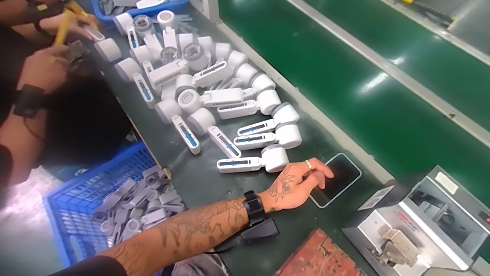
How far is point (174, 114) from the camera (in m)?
0.501
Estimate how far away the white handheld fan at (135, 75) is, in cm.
56.6
